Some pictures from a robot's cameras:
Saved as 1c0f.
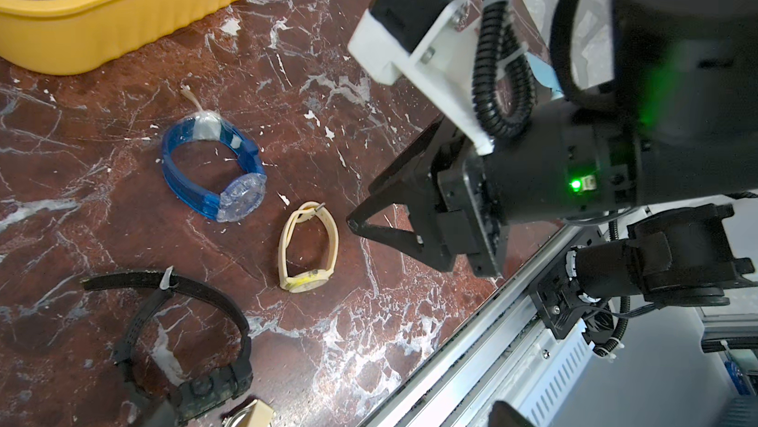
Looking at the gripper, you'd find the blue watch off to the left in this shot.
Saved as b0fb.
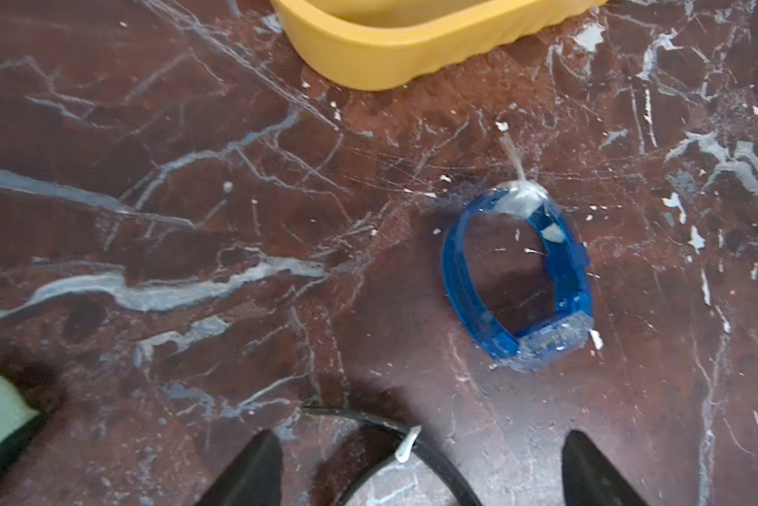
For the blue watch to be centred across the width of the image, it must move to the left.
